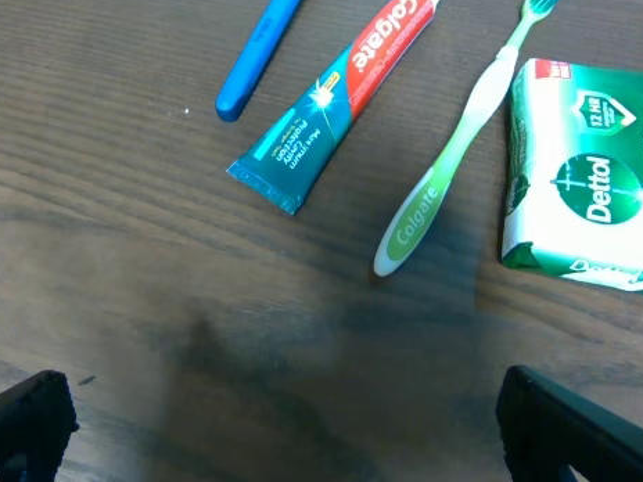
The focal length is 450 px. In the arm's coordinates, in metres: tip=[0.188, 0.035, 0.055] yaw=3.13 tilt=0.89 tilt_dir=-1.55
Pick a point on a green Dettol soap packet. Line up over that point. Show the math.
Green Dettol soap packet: pixel (597, 207)
Where the gripper would land: (276, 411)
Error right in the image ≈ 0.109 m
Error up in the image ≈ 0.064 m
Image right, in the arm's axes = (cos(yaw), sin(yaw)) = (cos(3.13), sin(3.13)) = (-1.000, 0.012)
Image up, in the arm's axes = (-sin(yaw), cos(yaw)) = (-0.012, -1.000)
Move = error right × image right + error up × image up = 0.109 × (-1.000, 0.012) + 0.064 × (-0.012, -1.000) = (-0.110, -0.063) m
New position = tip + move = (0.188, 0.035) + (-0.110, -0.063) = (0.078, -0.028) m
Length of the move = √((-0.110)² + (-0.063)²) = 0.127 m
Lined up before the move (within 0.02 m)? 0.127 ≥ 0.02, so no
